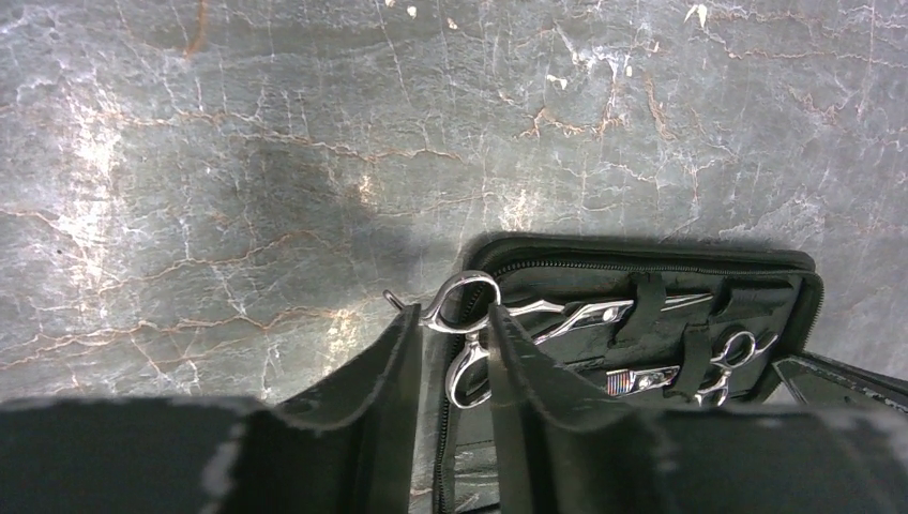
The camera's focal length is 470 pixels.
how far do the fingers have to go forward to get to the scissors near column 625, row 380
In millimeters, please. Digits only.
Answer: 12
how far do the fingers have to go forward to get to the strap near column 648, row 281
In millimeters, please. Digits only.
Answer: 42
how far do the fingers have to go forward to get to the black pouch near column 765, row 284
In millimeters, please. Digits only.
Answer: 61
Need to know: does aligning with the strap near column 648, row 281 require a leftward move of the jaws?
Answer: no
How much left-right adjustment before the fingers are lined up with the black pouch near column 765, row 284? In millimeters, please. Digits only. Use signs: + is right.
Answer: +161
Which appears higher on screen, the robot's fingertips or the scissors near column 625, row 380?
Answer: the robot's fingertips
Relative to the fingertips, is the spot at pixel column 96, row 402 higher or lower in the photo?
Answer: lower
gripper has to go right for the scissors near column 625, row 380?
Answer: yes
